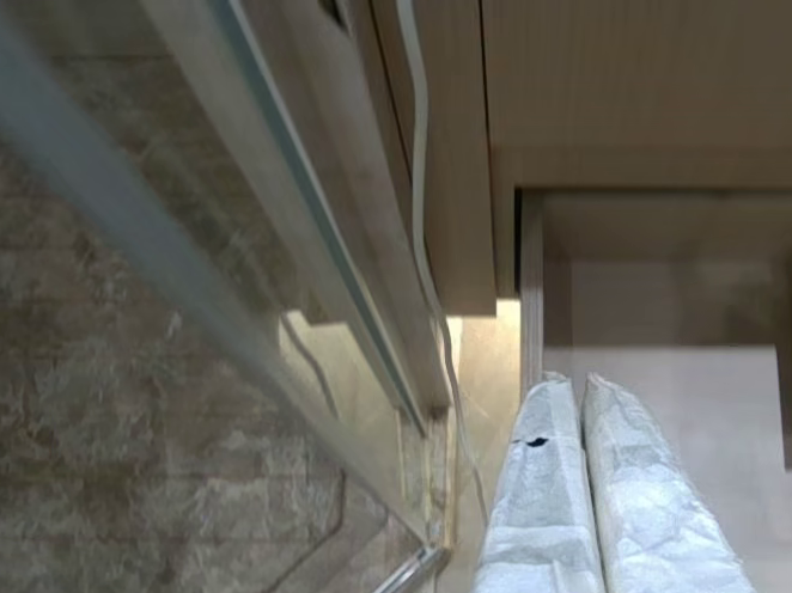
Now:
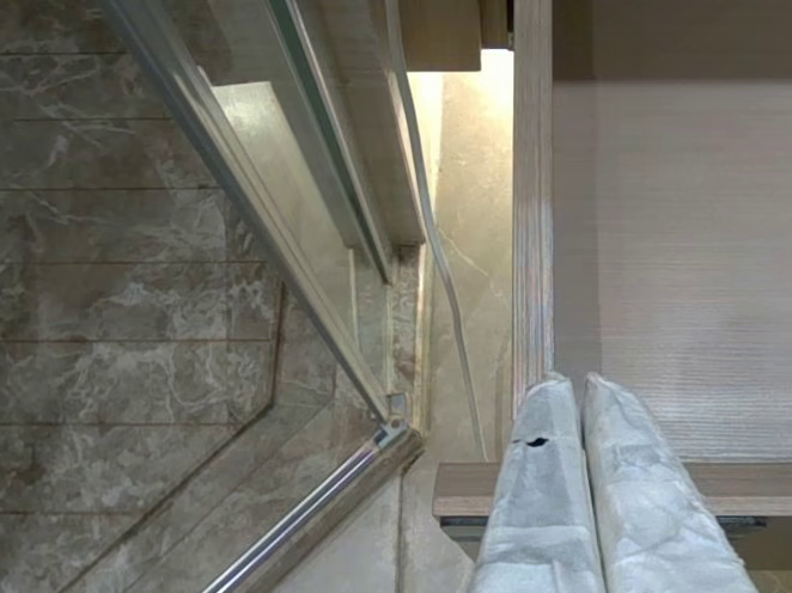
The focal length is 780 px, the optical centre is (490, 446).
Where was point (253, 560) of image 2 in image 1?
out of view
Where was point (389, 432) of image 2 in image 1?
[427, 551]
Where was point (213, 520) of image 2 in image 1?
out of view
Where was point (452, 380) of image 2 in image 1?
[471, 504]
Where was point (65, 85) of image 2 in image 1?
[179, 273]
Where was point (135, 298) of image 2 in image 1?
[237, 443]
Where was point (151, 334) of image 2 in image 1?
[250, 471]
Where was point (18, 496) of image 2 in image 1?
out of view
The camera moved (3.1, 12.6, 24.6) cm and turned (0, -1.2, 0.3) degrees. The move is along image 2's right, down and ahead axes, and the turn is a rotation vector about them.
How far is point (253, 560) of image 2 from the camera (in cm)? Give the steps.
Match in image 1: out of view, so can't triangulate
Depth ≈ 60.2 cm
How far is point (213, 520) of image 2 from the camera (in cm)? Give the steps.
Match in image 1: out of view, so can't triangulate
Depth ≈ 62.0 cm
